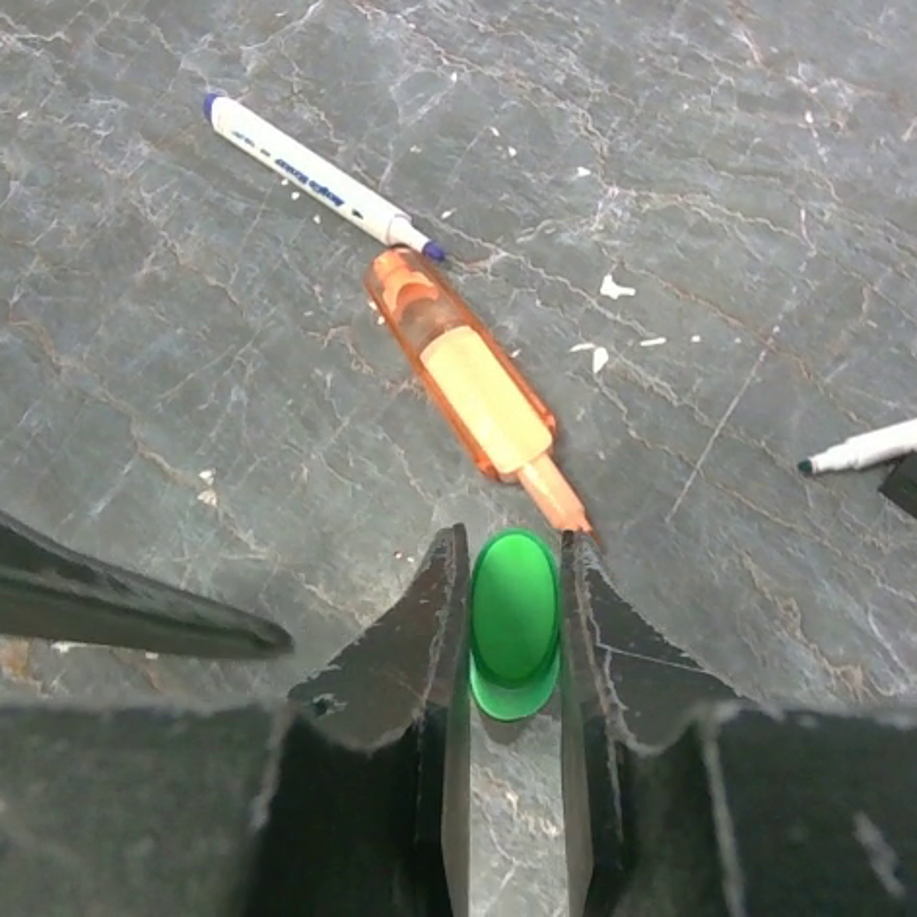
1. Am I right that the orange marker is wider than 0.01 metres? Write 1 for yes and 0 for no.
1
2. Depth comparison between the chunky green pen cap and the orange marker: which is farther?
orange marker
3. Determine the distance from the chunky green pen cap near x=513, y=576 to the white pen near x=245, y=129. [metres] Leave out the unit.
0.217
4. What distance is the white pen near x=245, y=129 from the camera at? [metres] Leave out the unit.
0.293
